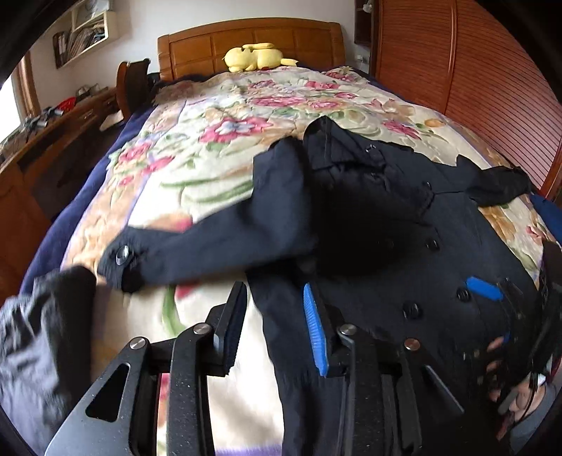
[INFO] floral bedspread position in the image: [197, 147]
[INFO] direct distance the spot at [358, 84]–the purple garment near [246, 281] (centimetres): Not in view
